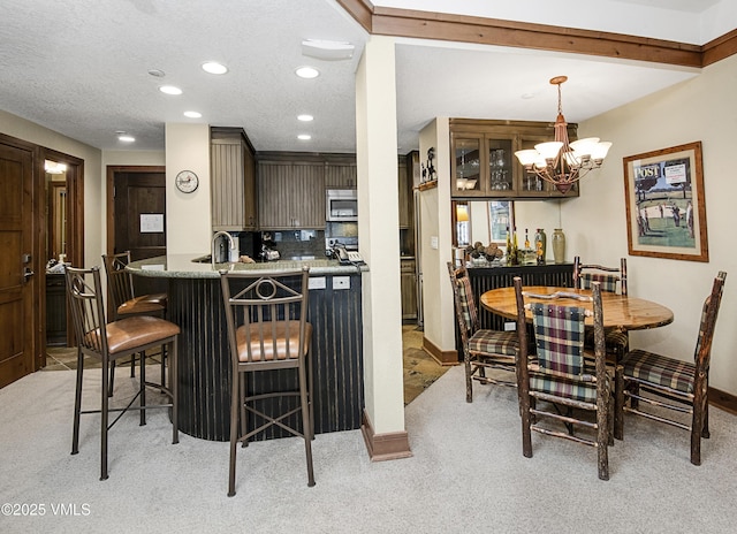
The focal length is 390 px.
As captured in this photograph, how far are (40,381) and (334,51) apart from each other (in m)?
3.80

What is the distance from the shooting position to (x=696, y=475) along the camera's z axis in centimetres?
199

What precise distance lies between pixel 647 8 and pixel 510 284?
2454 mm

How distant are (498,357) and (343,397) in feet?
3.77

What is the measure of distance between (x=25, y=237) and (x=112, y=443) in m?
2.51

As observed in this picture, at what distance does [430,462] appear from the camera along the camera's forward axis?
217cm

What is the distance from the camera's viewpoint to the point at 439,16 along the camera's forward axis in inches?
90.8

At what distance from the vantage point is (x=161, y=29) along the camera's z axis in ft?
7.05

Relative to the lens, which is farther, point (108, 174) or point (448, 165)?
point (108, 174)

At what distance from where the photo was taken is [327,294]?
2.44 m

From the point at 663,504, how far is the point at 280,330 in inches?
79.2

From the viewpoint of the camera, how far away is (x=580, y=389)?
6.71ft

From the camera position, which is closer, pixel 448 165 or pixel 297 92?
pixel 297 92

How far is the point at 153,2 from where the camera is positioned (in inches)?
75.4

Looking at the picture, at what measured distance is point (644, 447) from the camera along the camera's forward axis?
2264 millimetres

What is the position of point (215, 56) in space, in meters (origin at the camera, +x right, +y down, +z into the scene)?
(-0.97, -1.33, 2.47)

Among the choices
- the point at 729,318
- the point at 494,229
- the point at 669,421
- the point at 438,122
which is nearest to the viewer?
the point at 669,421

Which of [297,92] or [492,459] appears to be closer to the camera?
[492,459]

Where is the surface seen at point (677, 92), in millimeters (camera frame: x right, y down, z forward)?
(2438, -1376, 3082)

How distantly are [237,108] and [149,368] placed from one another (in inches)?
103

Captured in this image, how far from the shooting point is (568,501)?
1828 mm

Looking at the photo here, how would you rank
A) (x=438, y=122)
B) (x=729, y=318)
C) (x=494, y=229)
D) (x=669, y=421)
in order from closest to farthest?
(x=669, y=421) < (x=729, y=318) < (x=438, y=122) < (x=494, y=229)

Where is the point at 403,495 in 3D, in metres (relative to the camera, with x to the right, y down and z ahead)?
(0.17, 1.11, 1.89)
